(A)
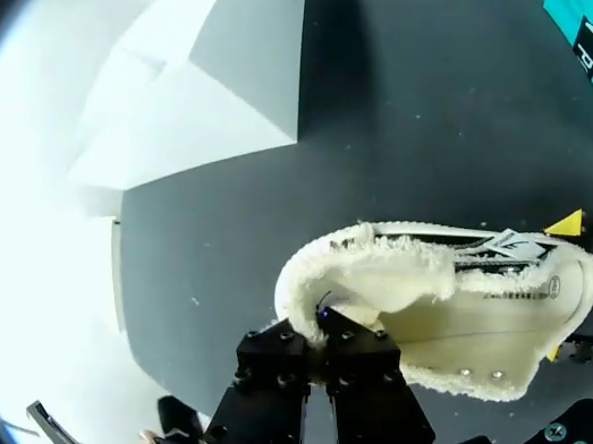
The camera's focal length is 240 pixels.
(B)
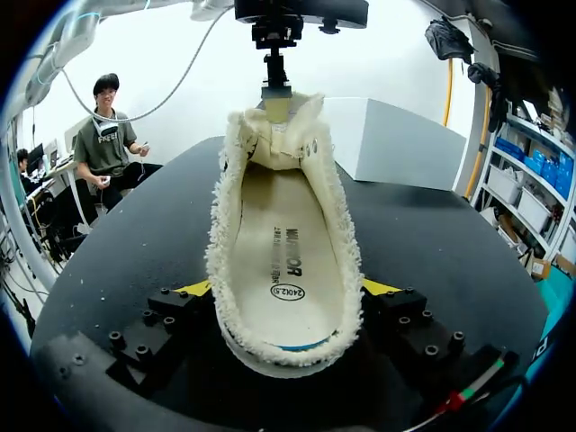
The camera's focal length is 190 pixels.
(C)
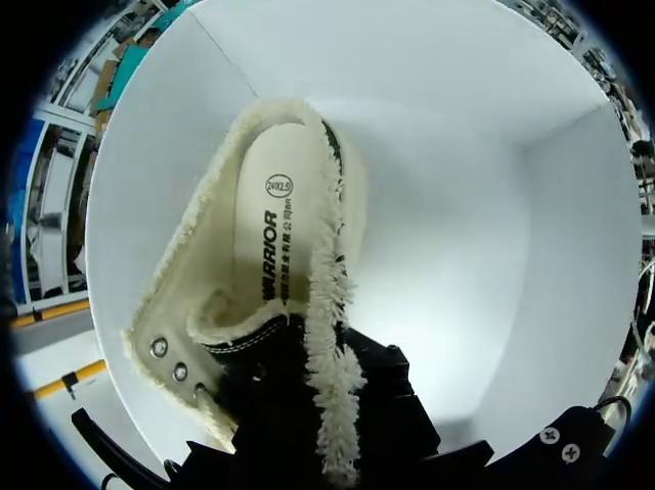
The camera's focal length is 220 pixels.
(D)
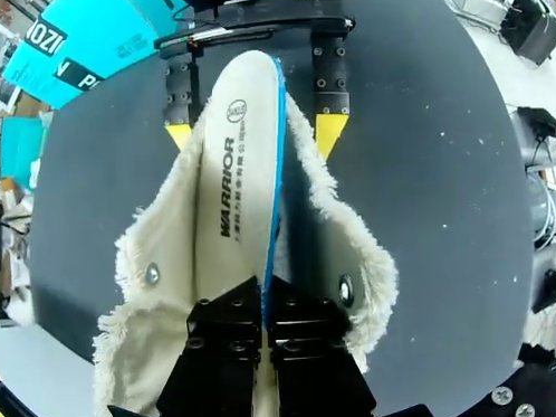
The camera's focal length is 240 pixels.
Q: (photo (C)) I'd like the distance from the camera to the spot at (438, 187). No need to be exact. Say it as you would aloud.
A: sixteen centimetres
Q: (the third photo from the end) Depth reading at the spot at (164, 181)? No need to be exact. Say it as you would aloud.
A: twenty-six centimetres
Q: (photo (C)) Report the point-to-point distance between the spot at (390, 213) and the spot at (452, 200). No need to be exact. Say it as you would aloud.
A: six centimetres
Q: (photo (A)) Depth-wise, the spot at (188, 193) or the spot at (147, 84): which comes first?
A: the spot at (147, 84)
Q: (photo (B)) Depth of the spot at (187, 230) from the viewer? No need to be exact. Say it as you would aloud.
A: seventeen centimetres
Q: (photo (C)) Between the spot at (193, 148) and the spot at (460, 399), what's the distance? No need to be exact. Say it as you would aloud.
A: forty centimetres
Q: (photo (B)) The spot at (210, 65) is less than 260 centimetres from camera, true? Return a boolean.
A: true
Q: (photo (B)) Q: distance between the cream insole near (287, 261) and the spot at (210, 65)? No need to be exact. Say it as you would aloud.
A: one hundred sixty-two centimetres
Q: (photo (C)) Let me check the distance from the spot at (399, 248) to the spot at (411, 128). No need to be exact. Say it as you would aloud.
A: eleven centimetres
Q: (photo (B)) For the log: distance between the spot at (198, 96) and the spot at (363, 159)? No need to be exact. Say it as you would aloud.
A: one hundred forty-nine centimetres
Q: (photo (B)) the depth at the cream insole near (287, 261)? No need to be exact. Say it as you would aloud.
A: eleven centimetres
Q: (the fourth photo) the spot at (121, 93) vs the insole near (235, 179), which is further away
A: the spot at (121, 93)
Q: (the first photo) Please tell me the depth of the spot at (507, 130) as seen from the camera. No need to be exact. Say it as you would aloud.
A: fourteen centimetres
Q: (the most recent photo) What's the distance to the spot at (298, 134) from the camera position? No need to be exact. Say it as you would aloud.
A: eleven centimetres
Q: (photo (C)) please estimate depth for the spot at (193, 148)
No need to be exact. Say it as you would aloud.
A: seventeen centimetres
